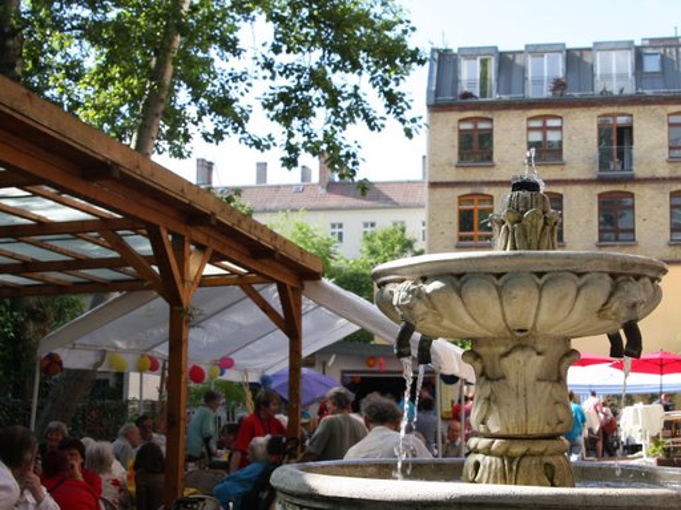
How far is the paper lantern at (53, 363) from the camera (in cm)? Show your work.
Edges: (50, 352), (50, 377)
Actual size: about 30.9 cm
Size in the image = 377 - 352 = 25 px
Focal length: about 1110 px
Distance from the camera = focal length * actual size / size in the image = 1110 * 30.9 / 25 = 1372.0 cm
